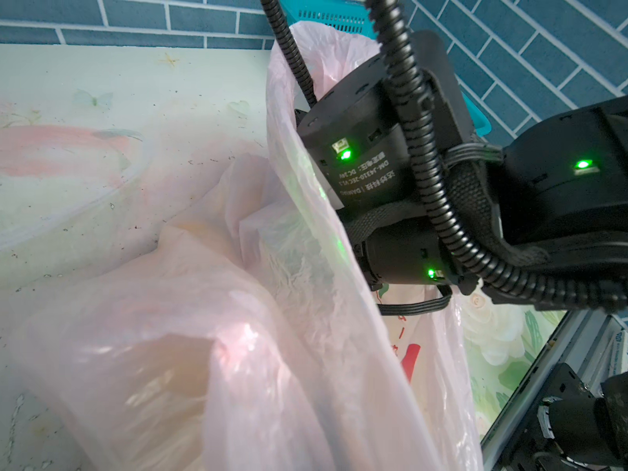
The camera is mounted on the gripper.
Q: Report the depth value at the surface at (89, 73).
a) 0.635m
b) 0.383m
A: b) 0.383m
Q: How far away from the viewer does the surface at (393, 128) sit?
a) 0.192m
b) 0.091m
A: b) 0.091m
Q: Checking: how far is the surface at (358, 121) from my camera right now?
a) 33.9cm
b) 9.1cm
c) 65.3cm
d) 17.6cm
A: b) 9.1cm
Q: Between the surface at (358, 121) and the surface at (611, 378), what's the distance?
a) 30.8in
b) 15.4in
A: b) 15.4in
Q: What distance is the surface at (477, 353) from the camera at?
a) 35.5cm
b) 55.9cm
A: a) 35.5cm
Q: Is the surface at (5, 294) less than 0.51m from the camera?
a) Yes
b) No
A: a) Yes
